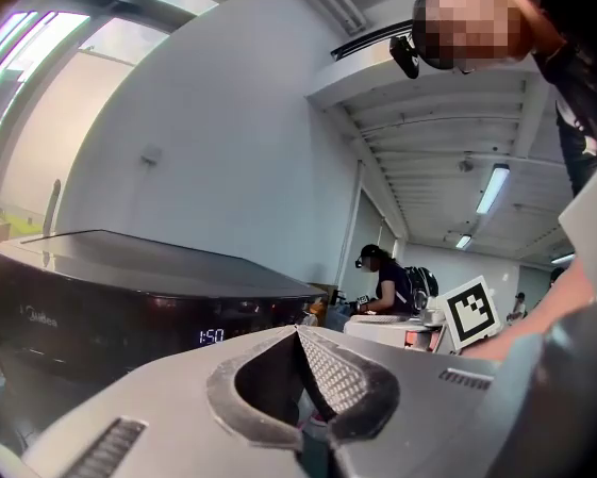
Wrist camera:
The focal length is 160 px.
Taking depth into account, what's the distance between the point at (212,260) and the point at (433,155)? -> approximately 271.8 centimeters
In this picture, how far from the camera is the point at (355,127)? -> approximately 173.1 centimeters
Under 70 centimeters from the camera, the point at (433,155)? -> no
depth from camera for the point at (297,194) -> approximately 132.0 centimeters
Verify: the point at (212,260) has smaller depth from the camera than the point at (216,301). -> no
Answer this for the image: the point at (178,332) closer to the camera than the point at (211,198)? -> yes
